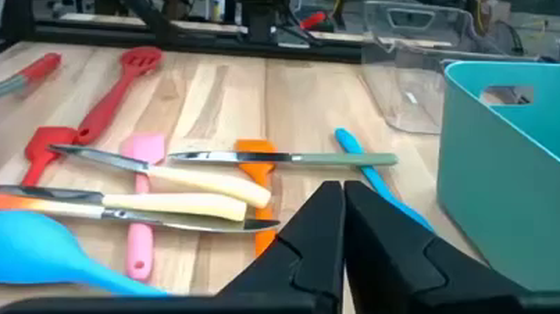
(1) Ranking point (548, 43) and point (21, 118) by distance from the camera, which comes out farther?
Solution: point (548, 43)
(2) Give the depth of point (487, 81) relative to the camera. (in inches)
Solution: 14.9
(3) Tell me how far into the scene point (7, 200) sits, measured from the camera. (in inches)
Solution: 14.0
